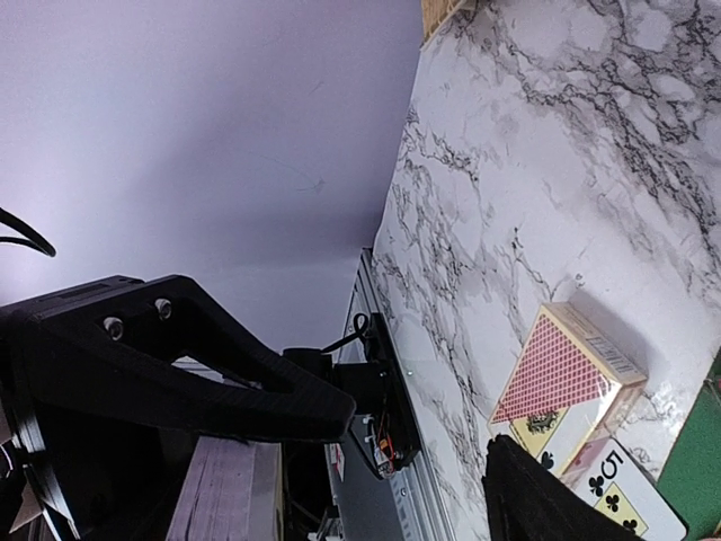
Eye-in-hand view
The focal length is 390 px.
> Is the surface at column 259, row 225 in excess of 30 cm from the lens?
yes
> At what distance from the camera does the surface at column 234, row 216 appear? Answer in centimetres.
52.8 cm
> Estimate depth: the surface at column 557, row 334. Answer in centimetres.
16.6 cm
> Can you tell how far the surface at column 384, row 402 is from the camera? Answer in centimetres.
42.5 cm
> Depth of the surface at column 135, row 295 from the viewer? Answer in centimetres.
10.1 cm
> From this vantage point, how far off is the surface at column 86, row 173? Answer in centimetres.
43.6 cm
> Checking: how far is the surface at column 234, row 216 from the surface at column 557, row 334? Answer in centimetres.
45.9 cm
